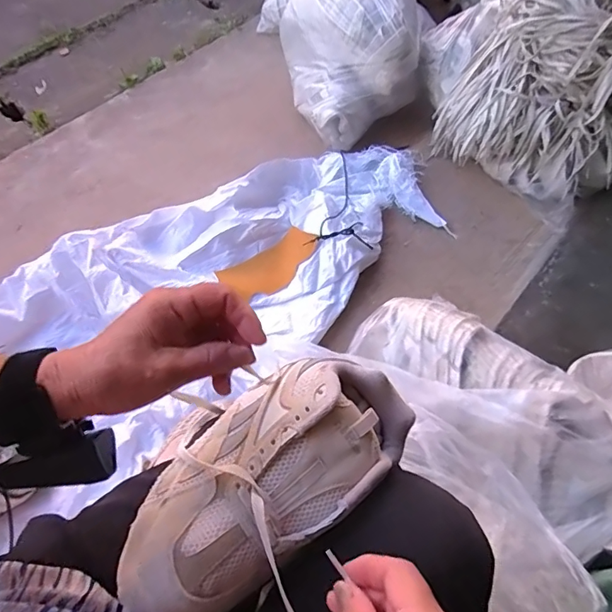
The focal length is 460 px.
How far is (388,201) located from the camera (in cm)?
104.1

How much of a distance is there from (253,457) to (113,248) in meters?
0.707

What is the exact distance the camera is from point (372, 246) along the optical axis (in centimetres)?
93.5

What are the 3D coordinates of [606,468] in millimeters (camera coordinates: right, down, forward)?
(374, 202, 608)

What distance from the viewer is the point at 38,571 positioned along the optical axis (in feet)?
1.076

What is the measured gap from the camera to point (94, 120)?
1246mm

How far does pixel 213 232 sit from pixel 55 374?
2.473 ft

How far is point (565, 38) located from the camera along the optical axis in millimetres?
934

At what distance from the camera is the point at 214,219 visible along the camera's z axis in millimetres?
1000

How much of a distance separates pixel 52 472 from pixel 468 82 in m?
1.080

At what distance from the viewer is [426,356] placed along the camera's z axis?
745mm

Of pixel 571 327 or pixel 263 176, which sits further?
pixel 263 176

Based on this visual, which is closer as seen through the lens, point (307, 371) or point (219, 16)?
point (307, 371)

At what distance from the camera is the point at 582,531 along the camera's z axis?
603mm

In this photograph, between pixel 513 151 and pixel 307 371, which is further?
pixel 513 151

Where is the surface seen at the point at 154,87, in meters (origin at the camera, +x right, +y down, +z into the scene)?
(-0.463, -0.666, 1.359)

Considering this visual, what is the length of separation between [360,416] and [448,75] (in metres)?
0.994

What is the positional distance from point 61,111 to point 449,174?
3.654 ft

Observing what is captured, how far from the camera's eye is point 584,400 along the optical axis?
63.4 cm

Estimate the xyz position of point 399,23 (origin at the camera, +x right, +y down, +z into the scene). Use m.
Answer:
(0.209, -0.644, 1.036)

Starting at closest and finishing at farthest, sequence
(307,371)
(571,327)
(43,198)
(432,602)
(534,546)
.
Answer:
(432,602) → (307,371) → (534,546) → (571,327) → (43,198)

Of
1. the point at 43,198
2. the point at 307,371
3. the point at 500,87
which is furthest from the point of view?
the point at 43,198

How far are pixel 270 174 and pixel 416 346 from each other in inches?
21.28
